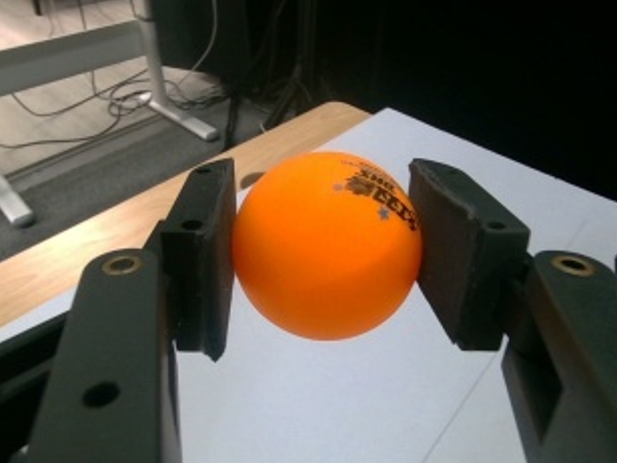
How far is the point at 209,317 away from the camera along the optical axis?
0.284 ft

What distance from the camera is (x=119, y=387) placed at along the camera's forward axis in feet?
0.173

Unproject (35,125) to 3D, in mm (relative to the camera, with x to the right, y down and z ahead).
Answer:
(-1236, -480, 1910)

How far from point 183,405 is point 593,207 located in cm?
48.5

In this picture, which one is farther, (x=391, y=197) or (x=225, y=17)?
(x=225, y=17)

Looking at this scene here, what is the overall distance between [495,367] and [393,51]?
134.8cm

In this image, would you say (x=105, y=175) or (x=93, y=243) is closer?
(x=93, y=243)

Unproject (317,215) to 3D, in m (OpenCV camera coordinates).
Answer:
(0.002, -0.003, 0.094)

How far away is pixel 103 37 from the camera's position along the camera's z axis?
1.697m

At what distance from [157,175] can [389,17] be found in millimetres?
1014

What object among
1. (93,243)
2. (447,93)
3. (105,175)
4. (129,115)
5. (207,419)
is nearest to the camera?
(207,419)

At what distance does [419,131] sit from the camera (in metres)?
0.614

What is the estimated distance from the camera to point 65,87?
2208 mm

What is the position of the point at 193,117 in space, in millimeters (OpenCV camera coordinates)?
(-525, -519, 1959)

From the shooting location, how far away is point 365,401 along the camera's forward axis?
0.313m

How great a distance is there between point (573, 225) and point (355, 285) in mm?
475

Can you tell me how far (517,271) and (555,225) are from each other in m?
0.454

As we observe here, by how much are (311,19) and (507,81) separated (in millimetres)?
682

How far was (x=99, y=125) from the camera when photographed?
1940 mm

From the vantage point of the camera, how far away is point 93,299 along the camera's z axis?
0.066m

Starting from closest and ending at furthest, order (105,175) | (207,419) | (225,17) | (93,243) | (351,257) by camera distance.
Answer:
(351,257)
(207,419)
(93,243)
(105,175)
(225,17)

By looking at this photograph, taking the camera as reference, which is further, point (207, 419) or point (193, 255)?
point (207, 419)

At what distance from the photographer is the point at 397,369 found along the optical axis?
334 mm
